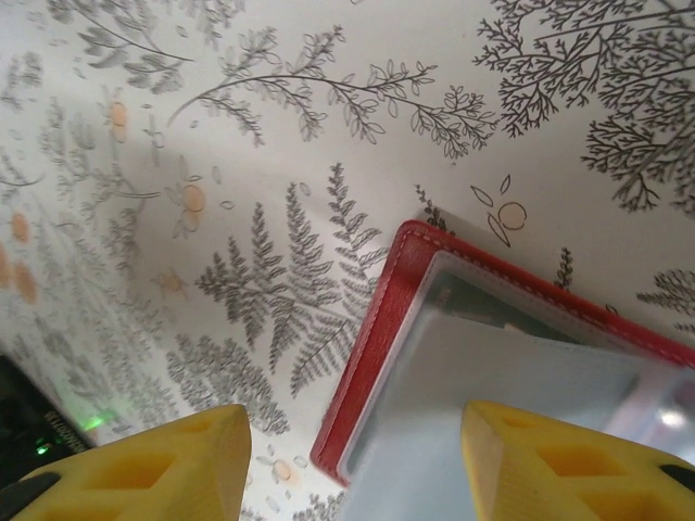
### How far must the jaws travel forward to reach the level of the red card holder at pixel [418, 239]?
Around 1.8 inches

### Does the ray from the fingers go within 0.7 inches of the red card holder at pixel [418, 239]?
No

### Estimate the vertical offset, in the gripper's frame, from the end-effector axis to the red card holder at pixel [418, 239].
Up: 1.0 inches

